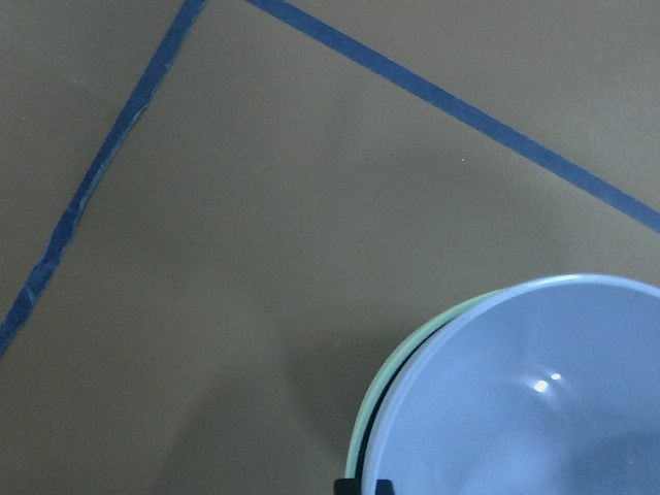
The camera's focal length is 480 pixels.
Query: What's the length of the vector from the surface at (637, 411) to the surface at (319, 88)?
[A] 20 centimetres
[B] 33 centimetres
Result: A
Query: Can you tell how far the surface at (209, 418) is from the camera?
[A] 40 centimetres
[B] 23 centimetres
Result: B
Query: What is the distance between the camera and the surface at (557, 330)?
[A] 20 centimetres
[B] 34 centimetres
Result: A
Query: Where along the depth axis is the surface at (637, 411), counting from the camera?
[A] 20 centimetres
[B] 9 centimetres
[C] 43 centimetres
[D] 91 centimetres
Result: A
